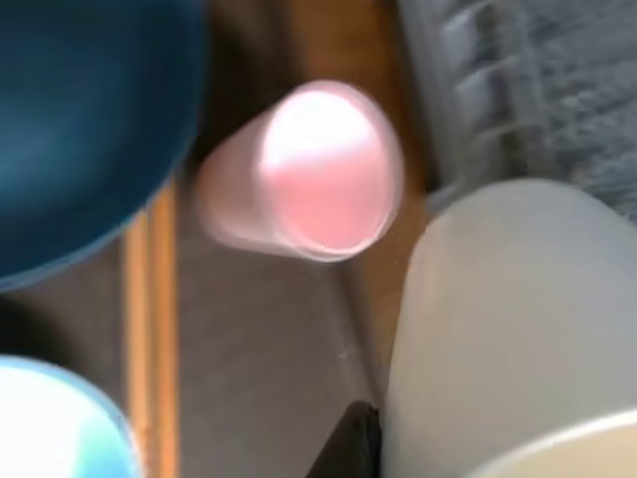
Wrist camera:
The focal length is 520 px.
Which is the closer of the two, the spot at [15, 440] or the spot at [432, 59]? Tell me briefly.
Should be the spot at [15, 440].
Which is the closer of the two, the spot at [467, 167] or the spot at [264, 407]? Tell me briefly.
Should be the spot at [264, 407].
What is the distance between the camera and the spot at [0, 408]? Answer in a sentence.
I'd estimate 22.6 cm.
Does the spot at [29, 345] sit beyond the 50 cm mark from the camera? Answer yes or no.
No
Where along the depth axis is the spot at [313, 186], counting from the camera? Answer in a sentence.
Its depth is about 23.0 cm.
